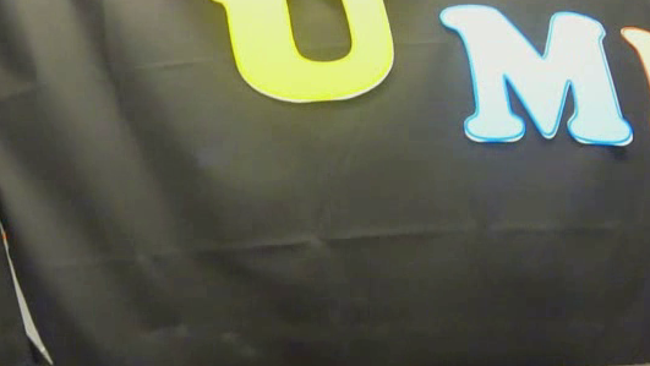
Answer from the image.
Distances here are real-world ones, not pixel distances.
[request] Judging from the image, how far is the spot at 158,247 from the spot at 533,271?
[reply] ~0.720 metres
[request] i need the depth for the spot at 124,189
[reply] ~0.646 metres
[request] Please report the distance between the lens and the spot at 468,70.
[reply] ~0.700 metres
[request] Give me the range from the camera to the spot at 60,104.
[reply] ~0.597 metres
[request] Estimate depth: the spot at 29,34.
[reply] ~0.570 metres
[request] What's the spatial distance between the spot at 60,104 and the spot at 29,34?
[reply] ~0.195 metres
